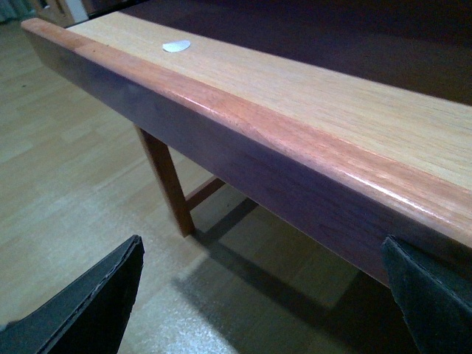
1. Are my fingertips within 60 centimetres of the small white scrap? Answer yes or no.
yes
